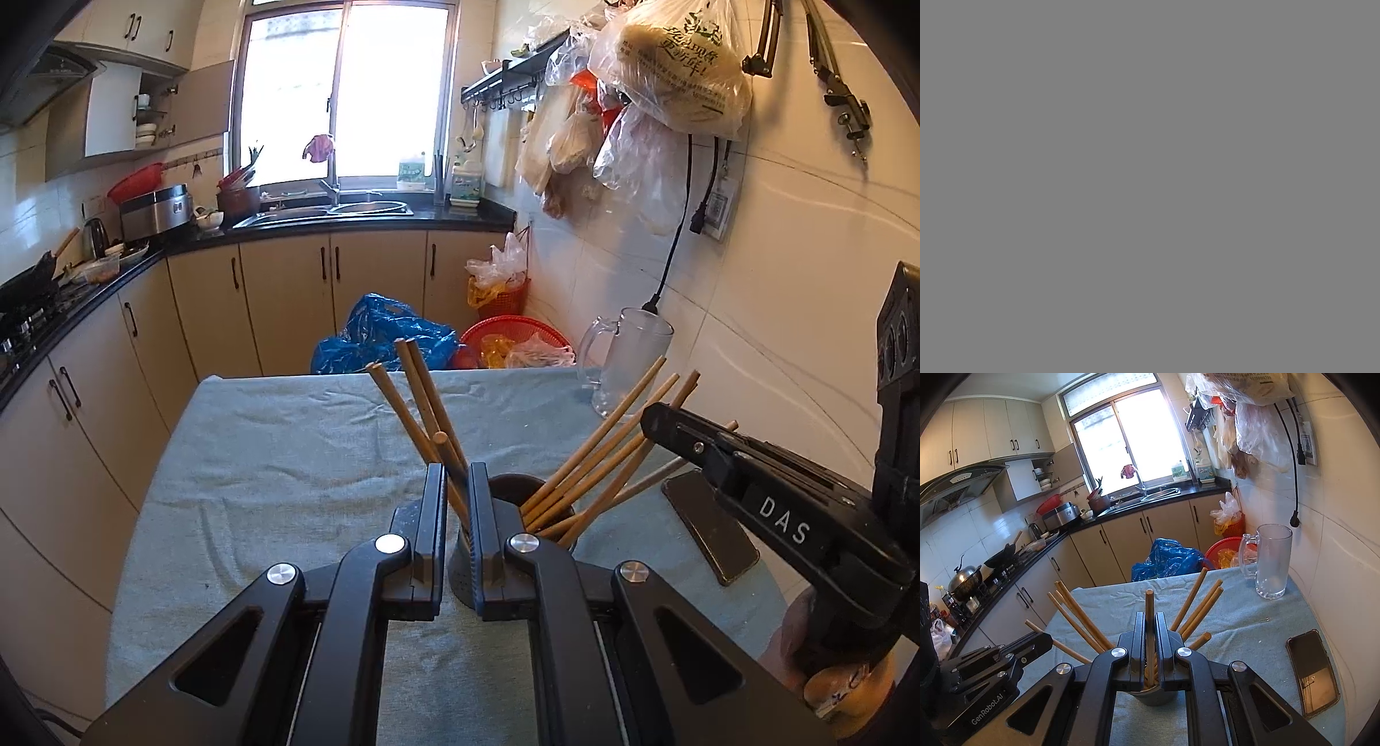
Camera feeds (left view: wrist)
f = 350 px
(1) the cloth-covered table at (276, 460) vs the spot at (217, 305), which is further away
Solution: the spot at (217, 305)
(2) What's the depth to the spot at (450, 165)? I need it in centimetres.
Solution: about 148.4 centimetres
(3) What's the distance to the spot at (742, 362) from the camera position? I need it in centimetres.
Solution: about 43.4 centimetres
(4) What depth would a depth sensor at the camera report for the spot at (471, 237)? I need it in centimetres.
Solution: about 128.3 centimetres
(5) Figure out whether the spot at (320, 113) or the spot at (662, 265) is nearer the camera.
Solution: the spot at (662, 265)
